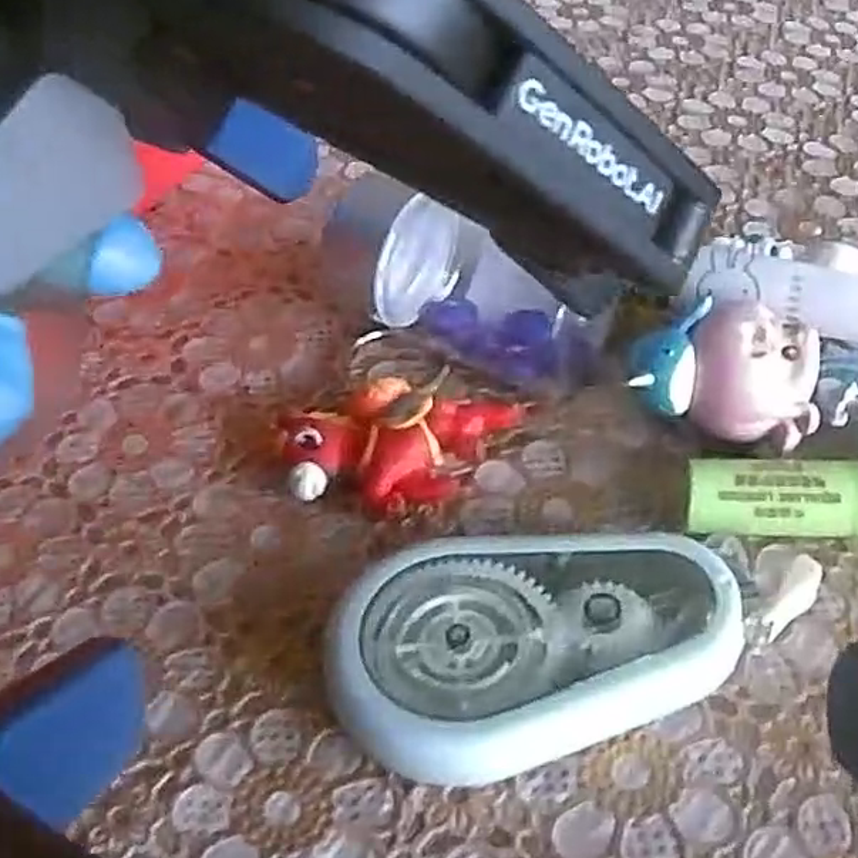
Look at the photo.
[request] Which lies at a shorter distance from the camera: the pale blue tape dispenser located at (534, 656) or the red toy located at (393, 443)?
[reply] It's the pale blue tape dispenser.
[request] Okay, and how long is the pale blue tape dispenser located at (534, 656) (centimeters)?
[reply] Looks like 7.9 cm.
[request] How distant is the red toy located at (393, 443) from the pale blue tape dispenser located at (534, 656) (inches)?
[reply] About 2.5 in.
